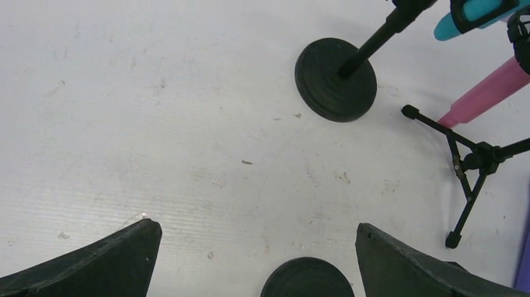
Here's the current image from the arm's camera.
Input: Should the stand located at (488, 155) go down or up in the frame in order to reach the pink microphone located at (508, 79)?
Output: up
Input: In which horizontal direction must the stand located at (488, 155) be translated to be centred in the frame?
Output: left
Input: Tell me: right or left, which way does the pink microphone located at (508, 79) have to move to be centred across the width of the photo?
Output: left
